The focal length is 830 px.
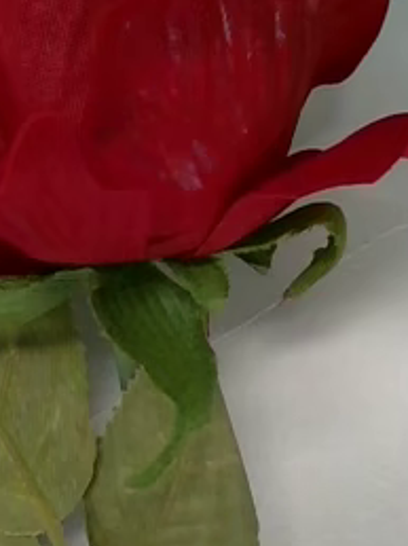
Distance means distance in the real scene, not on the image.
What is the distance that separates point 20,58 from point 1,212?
1.9 cm

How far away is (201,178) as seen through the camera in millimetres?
106

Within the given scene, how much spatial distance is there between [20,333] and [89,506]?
3.2 cm

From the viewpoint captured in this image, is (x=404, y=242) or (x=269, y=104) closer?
(x=269, y=104)

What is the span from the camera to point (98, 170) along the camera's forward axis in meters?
0.095

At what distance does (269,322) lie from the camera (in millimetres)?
164

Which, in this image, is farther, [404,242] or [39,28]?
[404,242]

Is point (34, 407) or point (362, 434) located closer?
point (34, 407)

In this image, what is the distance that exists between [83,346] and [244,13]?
0.217 ft

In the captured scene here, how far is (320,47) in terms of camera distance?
11.6cm

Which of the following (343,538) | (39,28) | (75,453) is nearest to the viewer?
(39,28)

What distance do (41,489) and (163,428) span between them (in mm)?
25

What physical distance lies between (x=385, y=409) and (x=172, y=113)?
9.2cm

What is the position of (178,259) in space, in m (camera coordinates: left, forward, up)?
(0.004, 0.118, 0.002)

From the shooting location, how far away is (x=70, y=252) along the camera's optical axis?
0.106 m

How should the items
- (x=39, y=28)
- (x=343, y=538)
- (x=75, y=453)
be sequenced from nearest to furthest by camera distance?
(x=39, y=28) < (x=75, y=453) < (x=343, y=538)

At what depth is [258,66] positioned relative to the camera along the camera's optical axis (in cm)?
10.4

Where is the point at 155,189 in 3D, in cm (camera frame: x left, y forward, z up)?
(0.6, 10.2, 1.0)

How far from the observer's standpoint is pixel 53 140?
8.8 cm

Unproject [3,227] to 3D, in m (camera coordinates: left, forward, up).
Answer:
(0.023, 0.096, 0.005)

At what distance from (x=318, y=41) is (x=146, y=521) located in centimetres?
8.0

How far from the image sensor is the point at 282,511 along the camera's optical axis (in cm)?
16.3

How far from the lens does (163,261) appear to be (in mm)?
118
